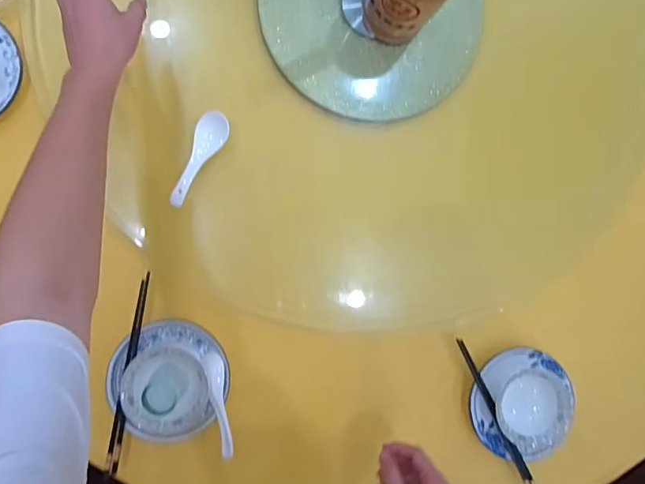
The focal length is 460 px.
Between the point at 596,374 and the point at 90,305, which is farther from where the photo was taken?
the point at 596,374

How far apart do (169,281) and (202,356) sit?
0.115 meters

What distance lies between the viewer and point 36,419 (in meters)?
0.255

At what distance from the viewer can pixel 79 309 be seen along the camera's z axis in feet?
1.080

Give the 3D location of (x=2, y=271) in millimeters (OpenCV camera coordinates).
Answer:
(-217, 20, 303)

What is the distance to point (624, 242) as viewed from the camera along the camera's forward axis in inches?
30.53

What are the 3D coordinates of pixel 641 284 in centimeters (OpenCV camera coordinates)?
(51.5, 6.7, 77.7)

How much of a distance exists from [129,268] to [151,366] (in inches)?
5.37

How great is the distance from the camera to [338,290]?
0.725 metres

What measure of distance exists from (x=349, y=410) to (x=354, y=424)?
2.1 centimetres

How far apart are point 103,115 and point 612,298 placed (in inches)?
31.87

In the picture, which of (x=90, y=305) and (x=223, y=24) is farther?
(x=223, y=24)

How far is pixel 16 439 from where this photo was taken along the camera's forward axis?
245mm

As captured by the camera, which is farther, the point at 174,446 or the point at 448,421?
the point at 448,421

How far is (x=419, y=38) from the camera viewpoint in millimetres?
691

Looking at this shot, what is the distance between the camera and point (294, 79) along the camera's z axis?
66.1 cm

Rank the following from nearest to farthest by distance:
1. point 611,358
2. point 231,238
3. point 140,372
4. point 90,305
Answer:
point 90,305
point 140,372
point 231,238
point 611,358

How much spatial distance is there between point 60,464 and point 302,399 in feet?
1.570

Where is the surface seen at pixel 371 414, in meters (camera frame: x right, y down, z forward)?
(0.072, 0.258, 0.715)

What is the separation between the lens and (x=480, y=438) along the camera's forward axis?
735mm

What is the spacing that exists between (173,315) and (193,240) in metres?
0.109

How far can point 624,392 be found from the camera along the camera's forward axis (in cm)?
78.7

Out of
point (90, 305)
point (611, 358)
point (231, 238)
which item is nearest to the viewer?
point (90, 305)
